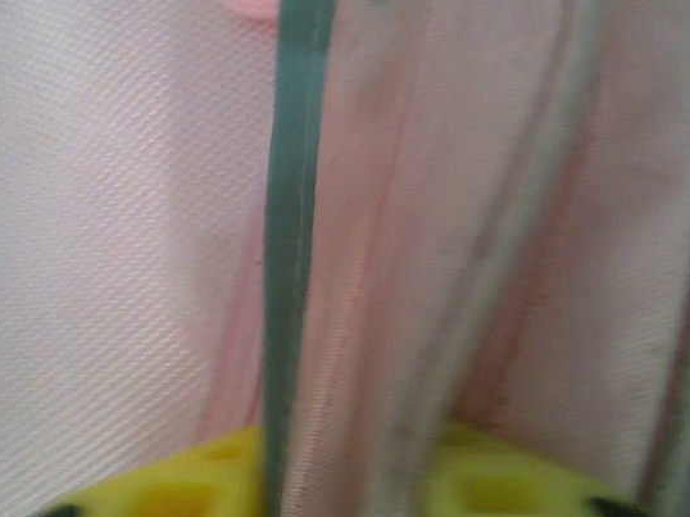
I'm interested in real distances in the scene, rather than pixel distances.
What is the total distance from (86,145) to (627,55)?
0.337 feet

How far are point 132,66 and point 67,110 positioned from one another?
0.017m

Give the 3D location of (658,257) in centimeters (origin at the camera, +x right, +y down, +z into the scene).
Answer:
(4.7, 0.0, 7.6)

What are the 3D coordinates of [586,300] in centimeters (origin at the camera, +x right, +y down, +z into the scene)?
(3.8, 0.7, 7.9)

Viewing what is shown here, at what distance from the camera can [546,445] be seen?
0.259 feet

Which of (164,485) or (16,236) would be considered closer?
(164,485)

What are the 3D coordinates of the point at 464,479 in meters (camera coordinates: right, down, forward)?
(0.016, 0.030, 0.069)

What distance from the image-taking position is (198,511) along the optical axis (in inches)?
2.76

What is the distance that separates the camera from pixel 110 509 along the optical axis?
2.49 inches

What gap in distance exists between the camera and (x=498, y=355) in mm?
83

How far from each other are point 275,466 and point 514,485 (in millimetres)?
34

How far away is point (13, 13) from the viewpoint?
128 mm

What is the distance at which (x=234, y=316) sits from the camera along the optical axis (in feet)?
0.318

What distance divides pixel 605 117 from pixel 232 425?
84 millimetres

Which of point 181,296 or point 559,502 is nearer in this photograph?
point 559,502

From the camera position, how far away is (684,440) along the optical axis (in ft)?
0.235

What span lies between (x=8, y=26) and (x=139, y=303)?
3.54 inches

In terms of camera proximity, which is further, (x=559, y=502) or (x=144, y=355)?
(x=144, y=355)

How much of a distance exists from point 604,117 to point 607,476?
5.6 cm

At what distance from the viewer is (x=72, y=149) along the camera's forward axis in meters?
0.103

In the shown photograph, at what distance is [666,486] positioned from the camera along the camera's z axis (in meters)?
0.072
